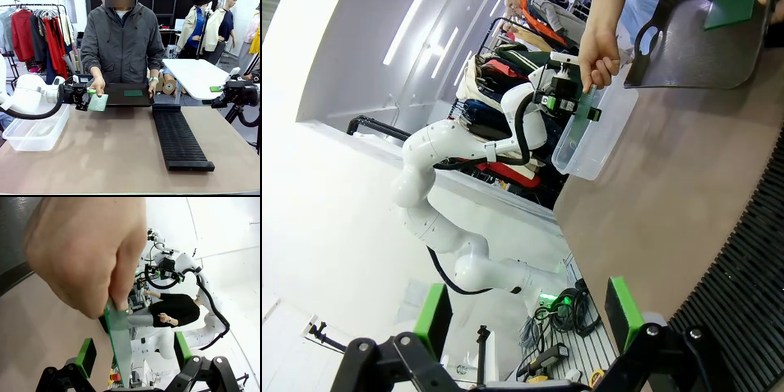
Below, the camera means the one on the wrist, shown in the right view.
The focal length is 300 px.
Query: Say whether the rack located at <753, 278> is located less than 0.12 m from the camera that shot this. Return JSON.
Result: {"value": false}
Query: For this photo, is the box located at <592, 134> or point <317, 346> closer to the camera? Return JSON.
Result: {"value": "box located at <592, 134>"}
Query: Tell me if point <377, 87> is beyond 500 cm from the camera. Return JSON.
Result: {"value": false}
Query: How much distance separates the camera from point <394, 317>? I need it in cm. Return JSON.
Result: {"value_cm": 226.3}
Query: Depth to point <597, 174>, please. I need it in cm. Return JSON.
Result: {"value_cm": 83.0}
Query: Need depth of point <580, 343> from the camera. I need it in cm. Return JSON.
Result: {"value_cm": 77.2}
